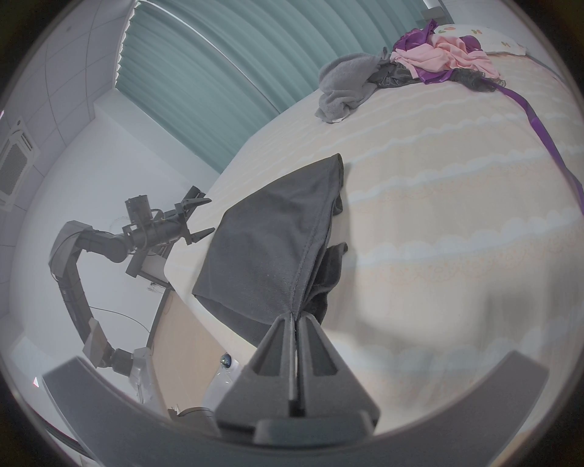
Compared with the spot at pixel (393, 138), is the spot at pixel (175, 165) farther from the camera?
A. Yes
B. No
A
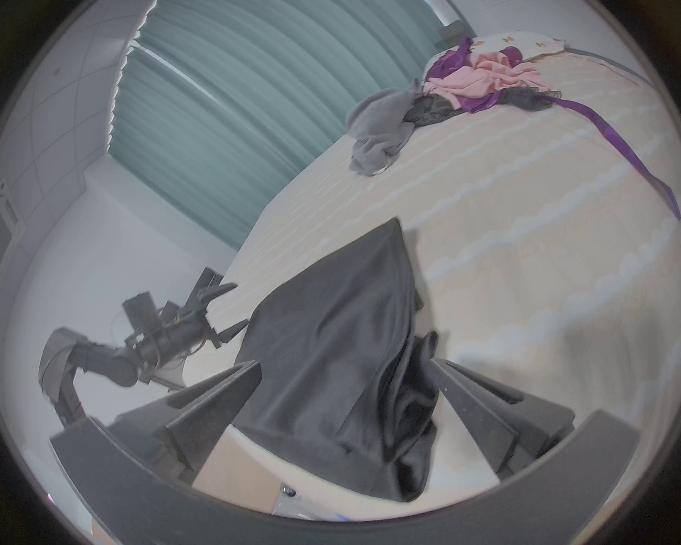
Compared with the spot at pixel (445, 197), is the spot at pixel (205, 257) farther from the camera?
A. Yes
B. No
A
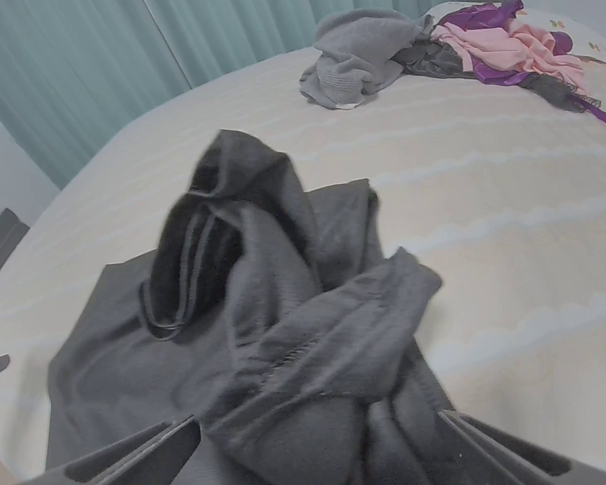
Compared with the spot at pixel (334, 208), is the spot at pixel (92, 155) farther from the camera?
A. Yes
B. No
A
